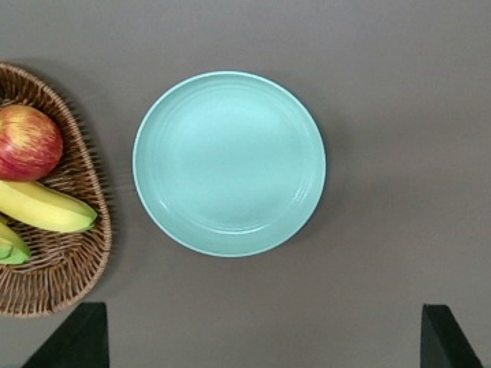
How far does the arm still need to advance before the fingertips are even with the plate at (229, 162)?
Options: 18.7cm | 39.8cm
39.8cm
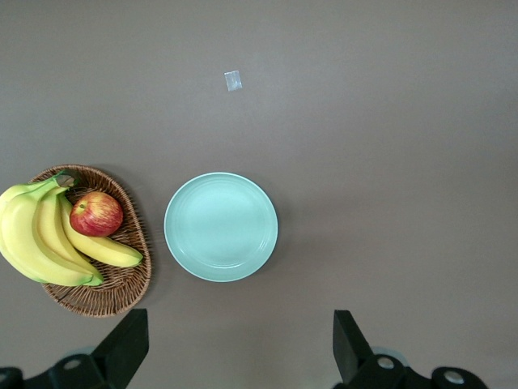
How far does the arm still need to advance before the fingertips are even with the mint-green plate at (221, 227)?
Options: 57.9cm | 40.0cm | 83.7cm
40.0cm
